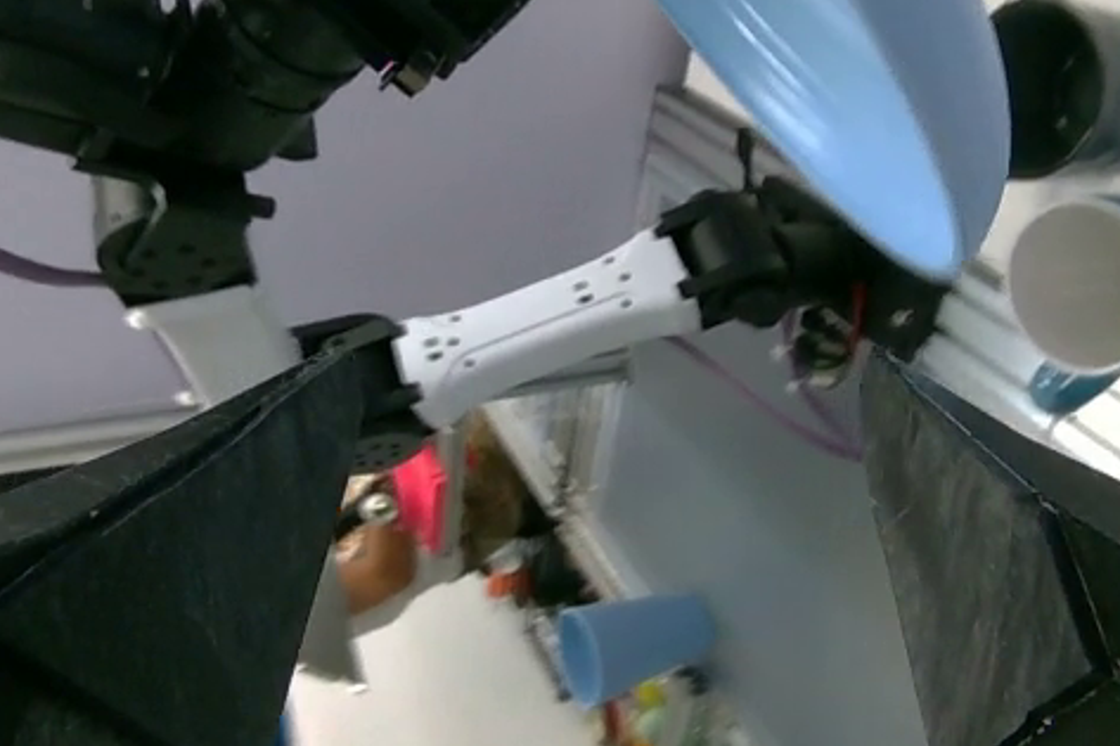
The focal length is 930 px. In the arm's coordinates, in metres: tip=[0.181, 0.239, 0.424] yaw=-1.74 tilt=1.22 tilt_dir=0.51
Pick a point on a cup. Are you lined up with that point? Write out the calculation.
Cup: pixel (1118, 290)
Where the gripper would land if lowered straight down: right of the picture
Offset right in the picture: about -0.138 m
Offset up in the picture: about -0.016 m
Picture right, in the arm's axes = (cos(yaw), sin(yaw)) = (cos(-1.74), sin(-1.74)) = (-0.168, -0.986)
Picture up, in the arm's axes = (-sin(yaw), cos(yaw)) = (0.986, -0.168)
Move = offset right * picture right + offset up * picture up = -0.138 * (-0.168, -0.986) + (-0.016) * (0.986, -0.168) = (0.007, 0.139) m
Goal = tip + move = (0.181, 0.239) + (0.007, 0.139) = (0.188, 0.378) m
Length of the move = sqrt(0.007^2 + 0.139^2) = 0.139 m
Lined up (within 0.02 m)? 0.139 >= 0.02, so no
